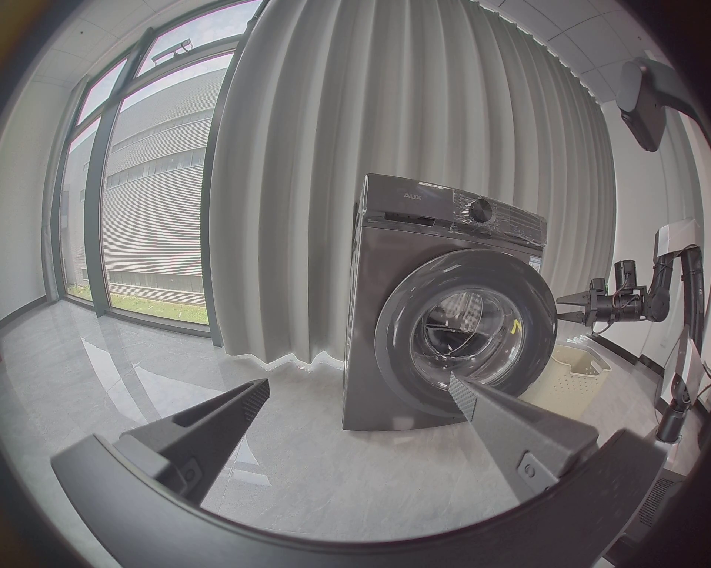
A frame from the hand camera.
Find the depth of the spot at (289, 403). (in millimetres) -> 712 mm
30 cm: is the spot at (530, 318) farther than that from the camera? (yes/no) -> yes
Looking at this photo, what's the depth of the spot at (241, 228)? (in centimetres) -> 77.2 cm
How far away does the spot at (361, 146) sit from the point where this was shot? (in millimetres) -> 706 mm
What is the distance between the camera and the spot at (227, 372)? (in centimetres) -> 81.3 cm
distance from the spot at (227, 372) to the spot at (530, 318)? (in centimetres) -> 125.7 cm
